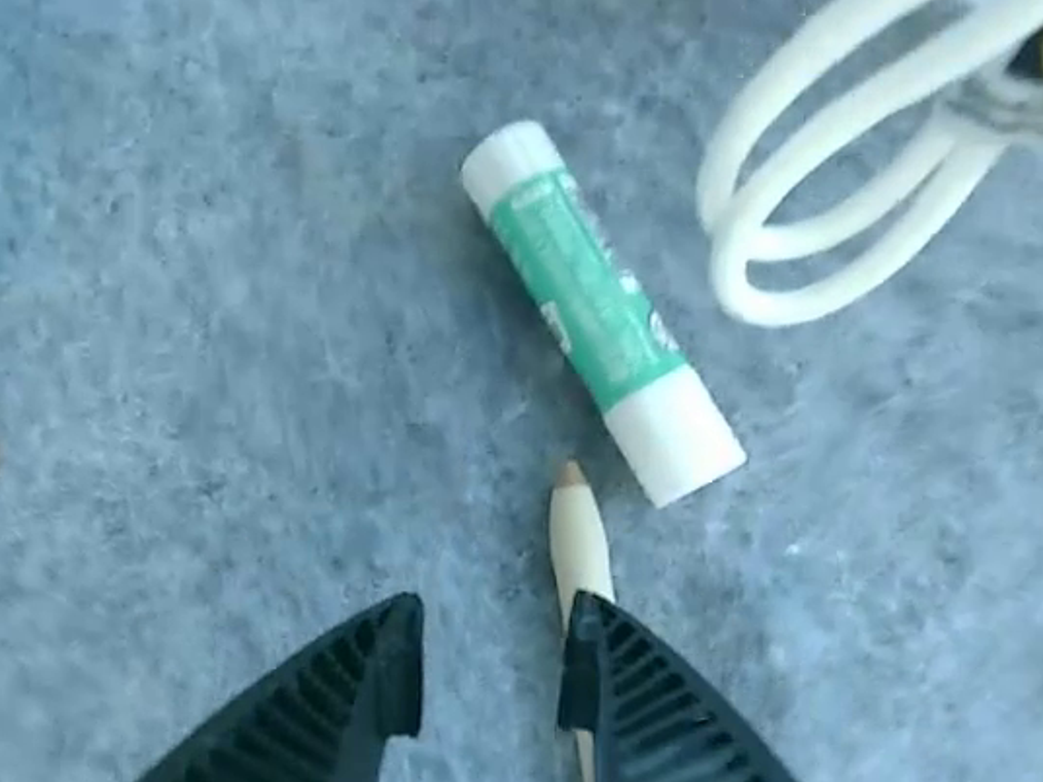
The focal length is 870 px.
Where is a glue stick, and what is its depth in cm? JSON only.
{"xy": [598, 312], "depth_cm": 16.6}
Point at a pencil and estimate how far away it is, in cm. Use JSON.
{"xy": [578, 545], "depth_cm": 16.7}
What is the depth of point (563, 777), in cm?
16.3
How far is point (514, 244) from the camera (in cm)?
17.3
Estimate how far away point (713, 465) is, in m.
0.161
